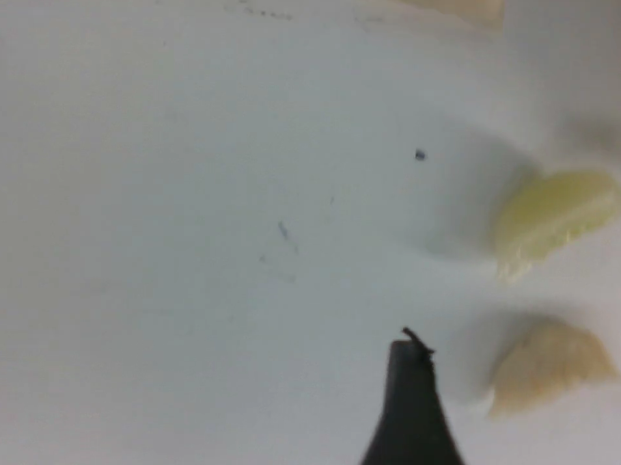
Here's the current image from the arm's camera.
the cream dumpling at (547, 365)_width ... 3 cm
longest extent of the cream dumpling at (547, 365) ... 5 cm
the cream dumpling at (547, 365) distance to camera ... 24 cm
